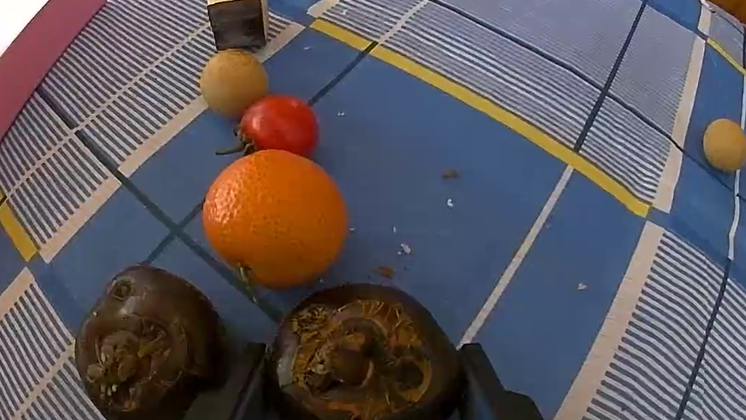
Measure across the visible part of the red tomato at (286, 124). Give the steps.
Real span ~ 2.7 cm
Edges: (238, 123), (318, 126)
Span in pixels = sqrt((318 - 238)**2 + (126 - 123)**2) = 80 px
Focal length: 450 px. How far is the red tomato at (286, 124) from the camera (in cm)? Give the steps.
Distance from the camera = focal length * real span / span in pixels = 450 * 2.7 / 80 = 15.2 cm
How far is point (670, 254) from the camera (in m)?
0.14
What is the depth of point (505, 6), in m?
0.20
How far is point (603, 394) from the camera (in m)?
0.12
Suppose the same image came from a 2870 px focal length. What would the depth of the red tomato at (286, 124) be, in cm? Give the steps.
Distance from the camera = focal length * real span / span in pixels = 2870 * 2.7 / 80 = 96.9 cm
